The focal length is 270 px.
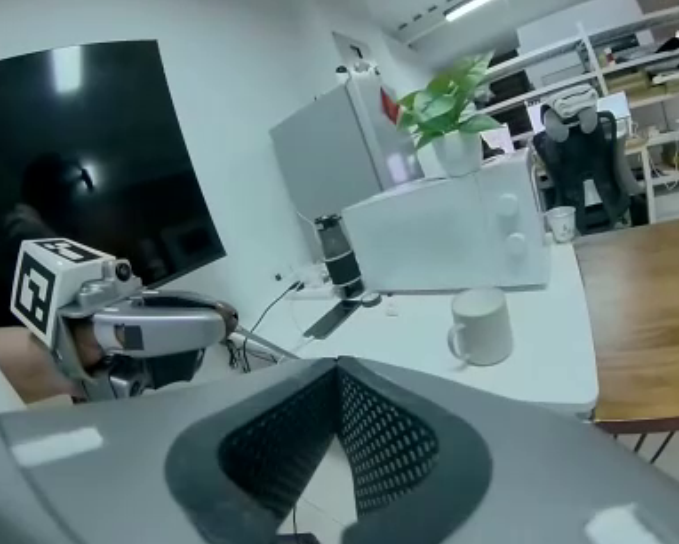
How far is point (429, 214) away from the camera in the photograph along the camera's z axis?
0.546 metres

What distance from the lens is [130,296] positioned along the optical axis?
0.212 metres

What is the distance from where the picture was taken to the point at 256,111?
1.203 metres

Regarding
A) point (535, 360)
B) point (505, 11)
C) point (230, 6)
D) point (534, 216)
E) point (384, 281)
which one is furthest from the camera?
point (505, 11)

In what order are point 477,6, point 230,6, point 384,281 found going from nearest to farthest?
point 384,281 < point 230,6 < point 477,6

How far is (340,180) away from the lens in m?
1.140

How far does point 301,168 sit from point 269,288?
1.990 ft

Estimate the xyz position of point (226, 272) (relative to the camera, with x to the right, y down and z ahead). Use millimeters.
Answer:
(-482, 11, 1104)

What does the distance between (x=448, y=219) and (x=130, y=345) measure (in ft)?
1.783

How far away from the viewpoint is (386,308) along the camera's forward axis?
661 millimetres

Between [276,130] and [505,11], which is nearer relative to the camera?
[276,130]

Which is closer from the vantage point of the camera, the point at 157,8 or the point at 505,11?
the point at 157,8

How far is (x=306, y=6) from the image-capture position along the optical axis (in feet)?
4.401

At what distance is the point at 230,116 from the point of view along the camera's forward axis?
110.6 centimetres

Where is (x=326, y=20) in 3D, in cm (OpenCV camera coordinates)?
(-9.8, -175.9, 140.3)

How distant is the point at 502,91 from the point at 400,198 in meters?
4.525

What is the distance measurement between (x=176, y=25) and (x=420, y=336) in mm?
1663

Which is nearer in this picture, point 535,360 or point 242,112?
point 535,360

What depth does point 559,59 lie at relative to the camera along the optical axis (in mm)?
2431

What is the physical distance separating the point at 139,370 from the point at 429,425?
0.840 ft

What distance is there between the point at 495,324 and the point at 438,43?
4.315m

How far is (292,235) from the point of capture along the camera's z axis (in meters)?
1.360

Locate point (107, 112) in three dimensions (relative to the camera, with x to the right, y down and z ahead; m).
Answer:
(-0.595, -0.381, 0.477)
